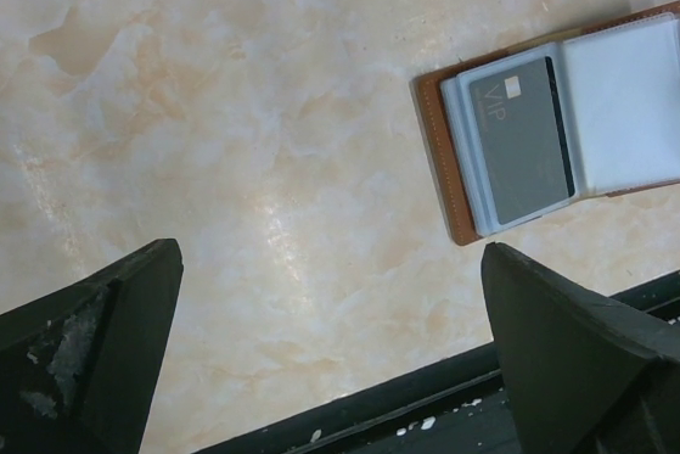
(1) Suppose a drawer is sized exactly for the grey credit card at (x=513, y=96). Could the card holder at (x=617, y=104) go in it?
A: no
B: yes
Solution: A
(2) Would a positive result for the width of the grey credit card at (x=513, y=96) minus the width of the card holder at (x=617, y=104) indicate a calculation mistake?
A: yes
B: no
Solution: A
